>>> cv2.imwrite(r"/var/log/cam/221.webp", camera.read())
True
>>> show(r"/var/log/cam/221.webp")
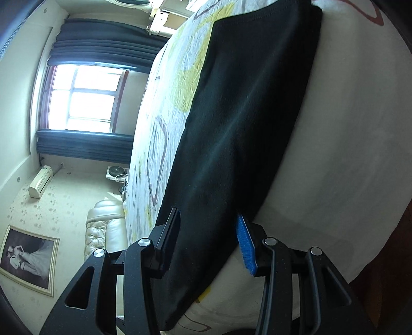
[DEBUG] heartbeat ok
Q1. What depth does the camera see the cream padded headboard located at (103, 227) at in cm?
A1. 148.2

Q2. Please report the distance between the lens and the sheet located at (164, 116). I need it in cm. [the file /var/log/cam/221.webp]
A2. 39.9

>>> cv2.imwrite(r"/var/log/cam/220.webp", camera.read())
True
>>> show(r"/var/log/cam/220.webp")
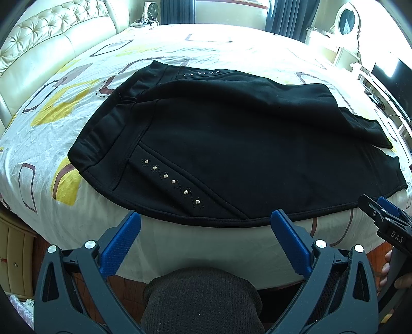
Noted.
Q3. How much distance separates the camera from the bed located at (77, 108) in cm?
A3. 27.3

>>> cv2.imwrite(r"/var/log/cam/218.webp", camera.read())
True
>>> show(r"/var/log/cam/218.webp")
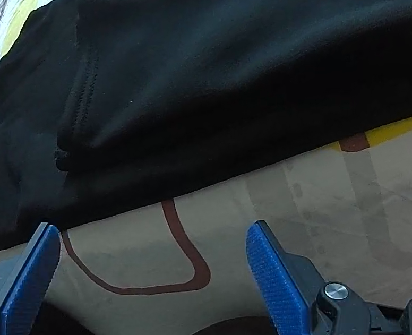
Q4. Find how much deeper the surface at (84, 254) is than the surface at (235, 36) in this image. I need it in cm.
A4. 6.3

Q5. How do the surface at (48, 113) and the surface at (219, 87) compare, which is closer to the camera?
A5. surface at (219, 87)

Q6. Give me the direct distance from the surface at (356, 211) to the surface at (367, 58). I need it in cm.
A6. 6.1

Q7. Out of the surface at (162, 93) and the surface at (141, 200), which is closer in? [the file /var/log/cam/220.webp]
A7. surface at (141, 200)

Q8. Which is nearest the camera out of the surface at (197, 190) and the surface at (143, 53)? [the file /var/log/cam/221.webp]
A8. surface at (197, 190)

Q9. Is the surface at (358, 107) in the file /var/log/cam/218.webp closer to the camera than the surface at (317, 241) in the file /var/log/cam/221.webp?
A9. No.

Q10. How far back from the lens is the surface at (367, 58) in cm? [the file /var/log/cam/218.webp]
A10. 10.7

